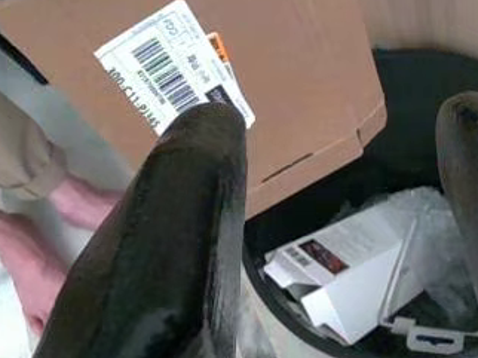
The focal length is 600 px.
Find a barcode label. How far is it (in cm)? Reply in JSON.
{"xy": [172, 67], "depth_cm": 29.0}
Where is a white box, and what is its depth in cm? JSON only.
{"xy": [337, 268], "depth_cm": 58.3}
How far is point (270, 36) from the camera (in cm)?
30.6
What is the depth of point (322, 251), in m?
0.589
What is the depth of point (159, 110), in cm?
30.1
